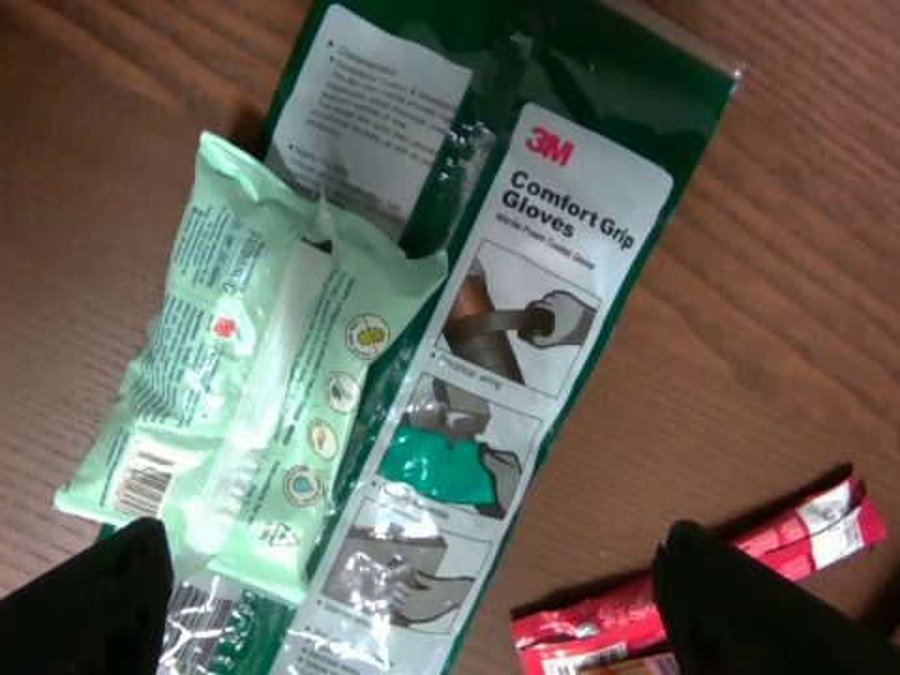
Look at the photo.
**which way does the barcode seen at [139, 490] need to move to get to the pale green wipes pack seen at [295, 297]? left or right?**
Right.

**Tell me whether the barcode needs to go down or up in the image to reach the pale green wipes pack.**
Up.

